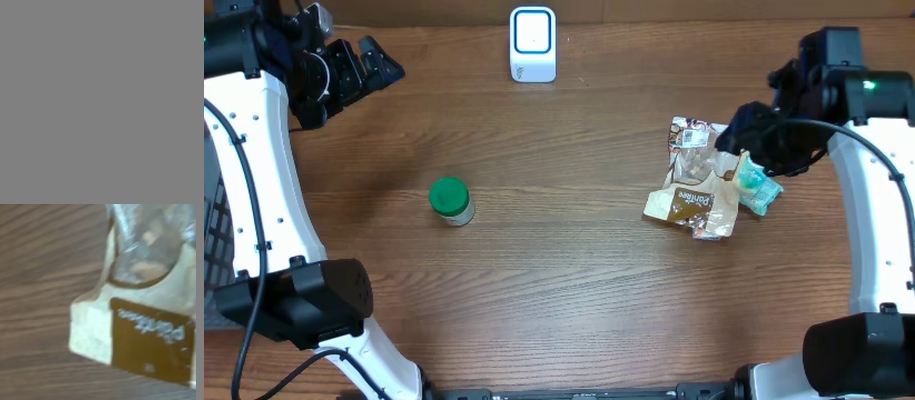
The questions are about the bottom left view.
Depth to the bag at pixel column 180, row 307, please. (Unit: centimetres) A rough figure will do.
Approx. 24 cm
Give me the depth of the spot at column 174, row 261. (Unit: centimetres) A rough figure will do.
Approx. 24 cm
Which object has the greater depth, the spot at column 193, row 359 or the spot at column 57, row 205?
The spot at column 57, row 205
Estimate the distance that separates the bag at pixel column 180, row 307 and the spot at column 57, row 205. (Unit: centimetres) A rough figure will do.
Approx. 15 cm
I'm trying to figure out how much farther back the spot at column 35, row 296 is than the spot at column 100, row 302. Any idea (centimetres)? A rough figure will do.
Approx. 6 cm
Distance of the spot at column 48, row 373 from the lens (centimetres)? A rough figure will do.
Approx. 35 cm
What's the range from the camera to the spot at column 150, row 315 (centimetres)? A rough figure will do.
Approx. 25 cm
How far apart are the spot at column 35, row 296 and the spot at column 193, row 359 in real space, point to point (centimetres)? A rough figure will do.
Approx. 17 cm
